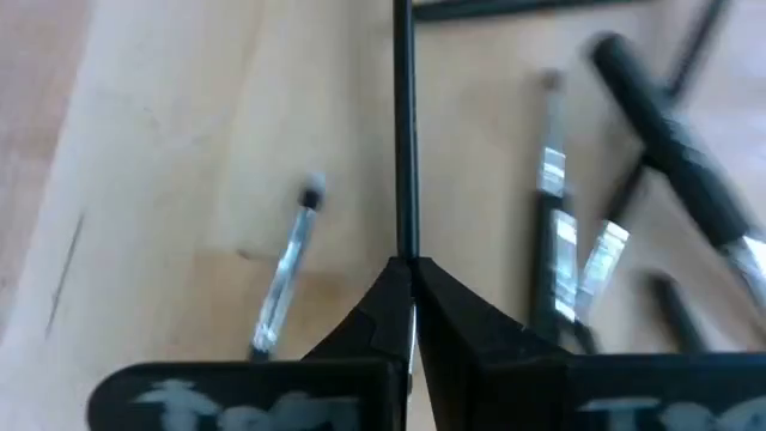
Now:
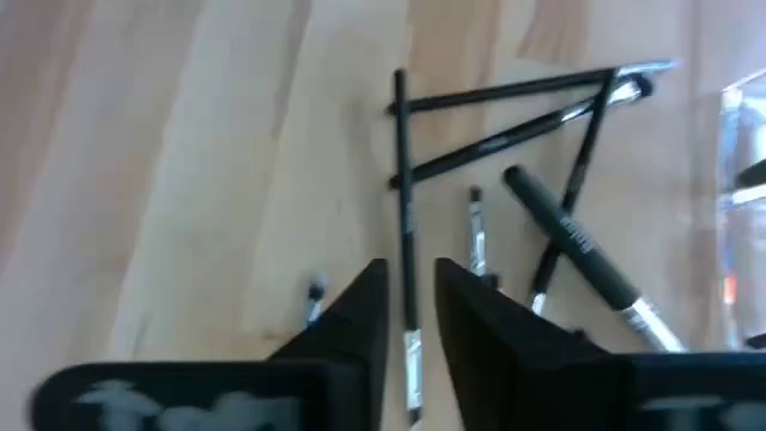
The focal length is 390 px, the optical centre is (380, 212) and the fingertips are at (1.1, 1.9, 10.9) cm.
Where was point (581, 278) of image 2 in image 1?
[675, 201]
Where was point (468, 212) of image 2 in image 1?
[542, 108]
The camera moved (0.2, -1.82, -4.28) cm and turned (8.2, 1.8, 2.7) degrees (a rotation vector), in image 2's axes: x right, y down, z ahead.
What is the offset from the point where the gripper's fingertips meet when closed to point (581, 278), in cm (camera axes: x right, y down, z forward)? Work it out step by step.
In image 1: (675, 201)
Lens distortion: small
With the camera's turn undone = (675, 201) rotated by (-8.2, -1.8, -2.7) degrees = (658, 243)
Shift in x = 658 - 581 = 77 px
Pixels from centre = 658 - 380 = 278 px
Depth = (focal length * move right - pixels from centre * move ahead) / shift = (390 * 0.2 - 278 * (-4.28)) / 77 = (78 - (-1189.84)) / 77 = 1267.84 / 77 = 16.5 cm
Right of the camera = (x - centre x) * depth / focal length = (581 - 380) * 16.5 / 390 = 8.5 cm
Down from the camera = (y - centre y) * depth / focal length = (278 - 212) * 16.5 / 390 = 2.8 cm
Offset = (right, down, depth) - fingertips = (8.5, 2.8, 16.5) - (1.1, 1.9, 10.9) = (7.4, 0.9, 5.6) cm
Between the fingers? no
